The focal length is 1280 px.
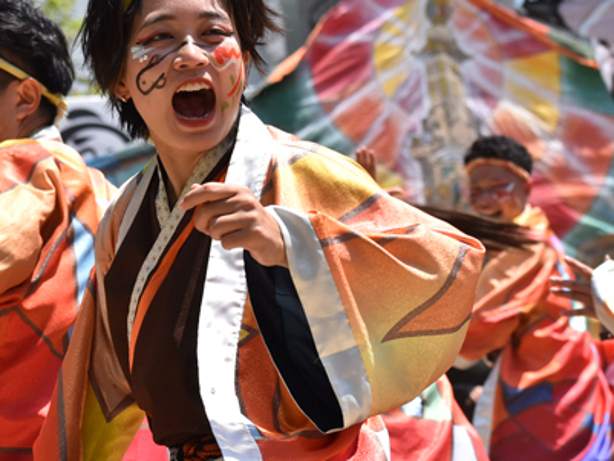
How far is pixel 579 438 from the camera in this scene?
4627 millimetres

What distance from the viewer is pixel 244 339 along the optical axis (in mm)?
1827

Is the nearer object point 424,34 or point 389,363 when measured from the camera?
point 389,363

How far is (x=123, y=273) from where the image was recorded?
2.07 meters

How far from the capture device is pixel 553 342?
4648 mm

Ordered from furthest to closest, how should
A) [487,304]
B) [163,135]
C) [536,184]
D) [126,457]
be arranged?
1. [536,184]
2. [487,304]
3. [126,457]
4. [163,135]

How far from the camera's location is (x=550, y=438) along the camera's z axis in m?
4.59

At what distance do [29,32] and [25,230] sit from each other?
0.72 meters

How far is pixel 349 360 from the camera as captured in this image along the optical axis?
1725 millimetres

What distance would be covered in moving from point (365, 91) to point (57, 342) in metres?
5.12

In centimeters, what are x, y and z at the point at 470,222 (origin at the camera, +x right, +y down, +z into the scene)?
(33, -2, 262)

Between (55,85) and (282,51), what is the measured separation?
13.3 m

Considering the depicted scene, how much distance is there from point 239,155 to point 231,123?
0.08 metres

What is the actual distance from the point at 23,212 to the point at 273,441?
104 centimetres

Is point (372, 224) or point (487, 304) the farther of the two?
point (487, 304)

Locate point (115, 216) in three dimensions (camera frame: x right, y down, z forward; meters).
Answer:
(-0.33, -0.02, 2.18)

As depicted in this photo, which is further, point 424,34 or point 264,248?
point 424,34

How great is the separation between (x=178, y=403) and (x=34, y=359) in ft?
2.68

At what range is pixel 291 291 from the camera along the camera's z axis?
5.88 ft

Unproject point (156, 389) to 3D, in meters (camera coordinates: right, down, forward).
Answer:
(-0.23, 0.24, 1.95)

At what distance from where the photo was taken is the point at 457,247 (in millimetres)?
1812

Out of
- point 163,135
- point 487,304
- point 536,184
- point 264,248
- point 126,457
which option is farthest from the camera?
point 536,184

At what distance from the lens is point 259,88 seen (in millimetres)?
7498
